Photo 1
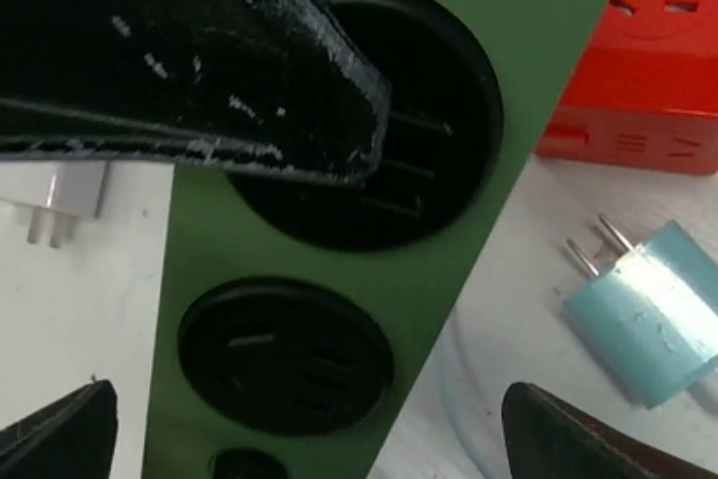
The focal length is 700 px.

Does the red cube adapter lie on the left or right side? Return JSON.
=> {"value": "right"}
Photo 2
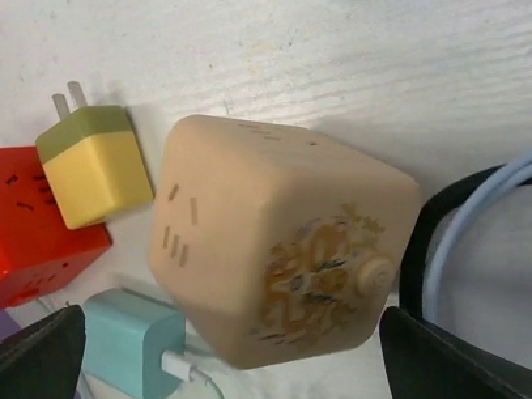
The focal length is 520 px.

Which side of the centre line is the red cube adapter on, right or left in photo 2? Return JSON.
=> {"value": "left"}
